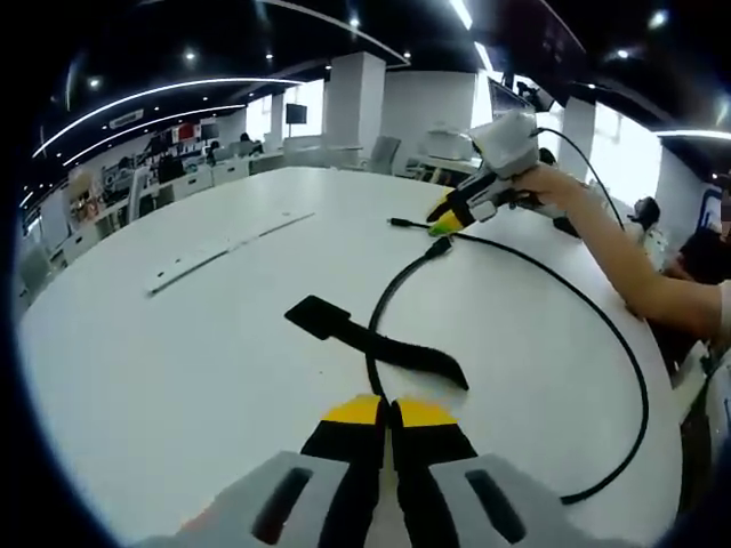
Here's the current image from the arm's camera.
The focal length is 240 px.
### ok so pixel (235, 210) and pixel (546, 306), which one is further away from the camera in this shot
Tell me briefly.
The farther one is pixel (235, 210).

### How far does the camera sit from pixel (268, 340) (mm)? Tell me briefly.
I'd estimate 159 mm.

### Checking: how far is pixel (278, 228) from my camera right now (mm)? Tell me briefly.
331 mm from the camera.

